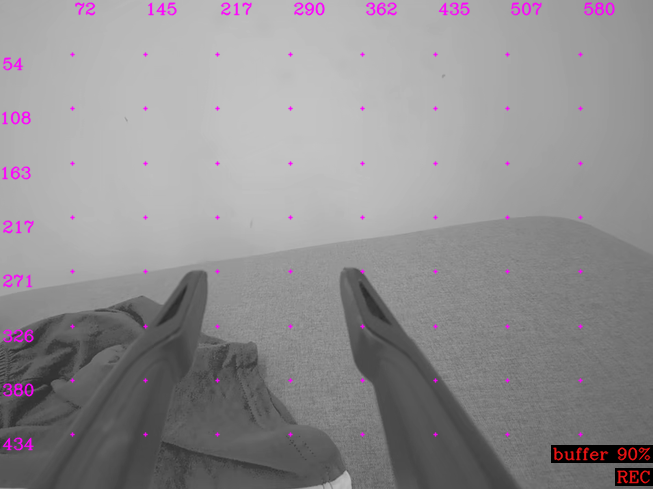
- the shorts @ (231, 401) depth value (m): 0.23
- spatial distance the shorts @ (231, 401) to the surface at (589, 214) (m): 0.75
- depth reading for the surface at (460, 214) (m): 0.69
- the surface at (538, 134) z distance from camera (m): 0.64
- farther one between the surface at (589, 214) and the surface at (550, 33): surface at (589, 214)
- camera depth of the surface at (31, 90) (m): 0.59
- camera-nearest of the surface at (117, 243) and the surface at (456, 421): surface at (456, 421)
